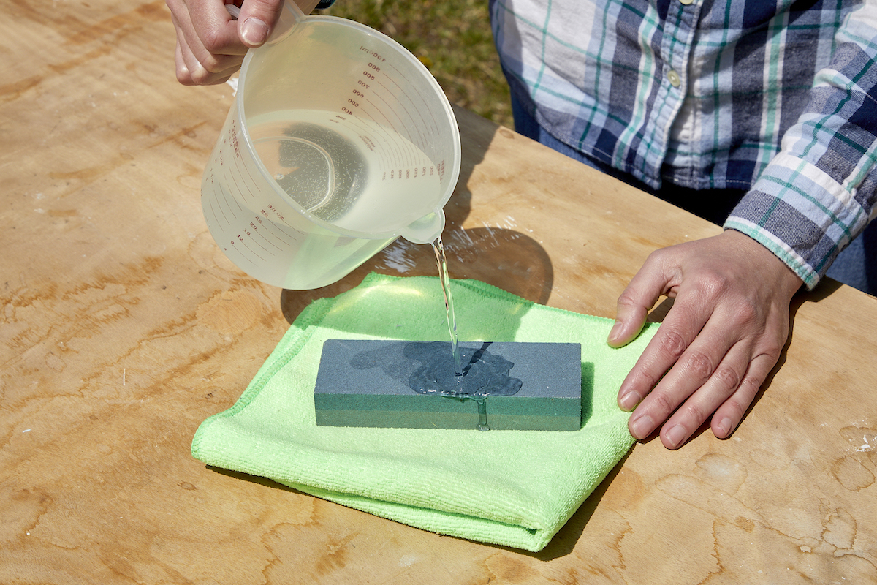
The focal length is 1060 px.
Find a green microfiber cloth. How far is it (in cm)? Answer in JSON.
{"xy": [430, 460], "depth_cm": 76.7}
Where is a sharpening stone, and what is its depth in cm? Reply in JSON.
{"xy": [400, 363], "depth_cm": 81.2}
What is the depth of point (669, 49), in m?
0.96
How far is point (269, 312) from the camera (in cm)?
89.5
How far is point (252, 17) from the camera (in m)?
0.76
